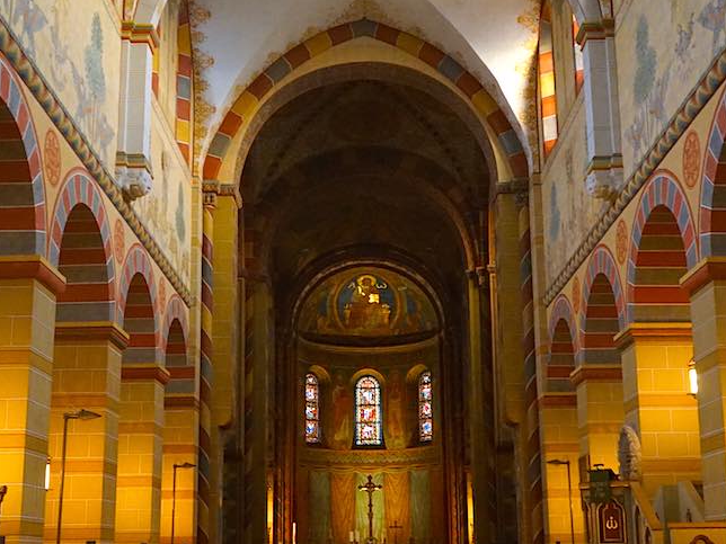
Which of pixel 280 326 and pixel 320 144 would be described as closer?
pixel 320 144

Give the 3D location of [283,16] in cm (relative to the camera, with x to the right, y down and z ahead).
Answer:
(-128, -413, 1812)

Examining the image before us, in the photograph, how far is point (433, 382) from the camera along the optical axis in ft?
114

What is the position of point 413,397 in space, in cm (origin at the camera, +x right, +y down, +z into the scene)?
(160, 401, 3559)

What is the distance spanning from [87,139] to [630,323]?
633cm

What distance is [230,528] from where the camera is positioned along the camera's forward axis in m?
22.4

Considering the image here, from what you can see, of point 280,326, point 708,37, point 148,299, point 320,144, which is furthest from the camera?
point 280,326

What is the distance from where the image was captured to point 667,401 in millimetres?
12537

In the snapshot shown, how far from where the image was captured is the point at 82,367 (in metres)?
12.4

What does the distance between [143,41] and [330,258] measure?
1838 centimetres

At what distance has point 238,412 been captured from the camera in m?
21.7

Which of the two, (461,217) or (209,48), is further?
(461,217)

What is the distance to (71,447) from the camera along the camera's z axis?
1220cm

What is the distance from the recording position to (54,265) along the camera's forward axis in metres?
10.4

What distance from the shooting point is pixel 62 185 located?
10.8 m

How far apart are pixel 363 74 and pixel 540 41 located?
3.44 meters

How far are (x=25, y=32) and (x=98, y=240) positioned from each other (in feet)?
10.1

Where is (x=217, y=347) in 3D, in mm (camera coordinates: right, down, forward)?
(-2581, 1337, 19670)

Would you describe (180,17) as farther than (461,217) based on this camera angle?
No

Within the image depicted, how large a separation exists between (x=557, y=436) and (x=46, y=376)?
30.7 feet

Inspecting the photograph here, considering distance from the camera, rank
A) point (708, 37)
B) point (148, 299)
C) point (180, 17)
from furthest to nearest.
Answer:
point (180, 17)
point (148, 299)
point (708, 37)

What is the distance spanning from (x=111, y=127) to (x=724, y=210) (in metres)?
6.85

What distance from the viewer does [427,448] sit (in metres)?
34.7
